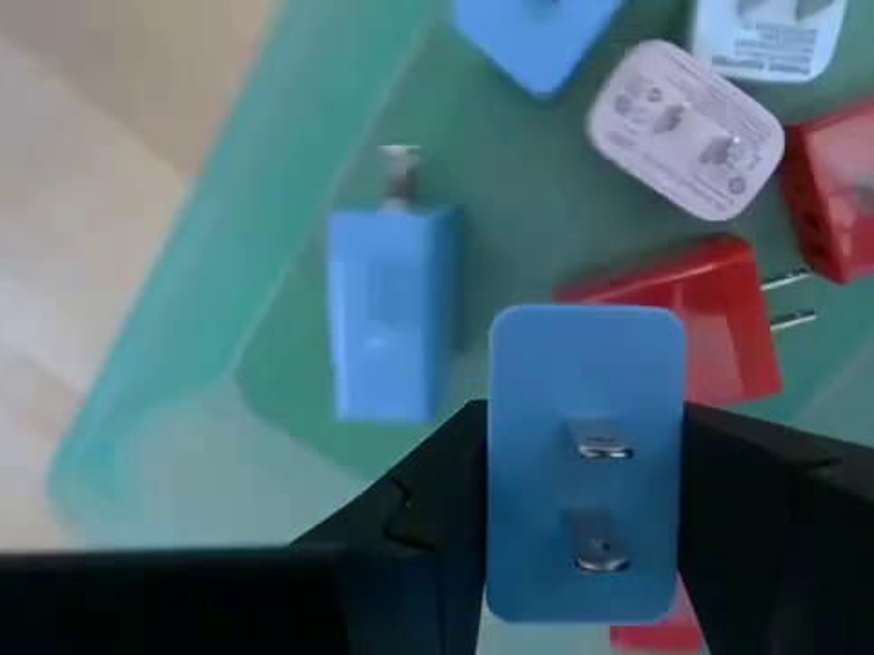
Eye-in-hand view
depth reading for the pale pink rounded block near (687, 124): 132 millimeters.
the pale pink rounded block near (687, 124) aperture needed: 28 millimeters.
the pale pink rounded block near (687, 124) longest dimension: 44 millimeters.
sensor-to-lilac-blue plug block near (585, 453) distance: 81 millimeters.
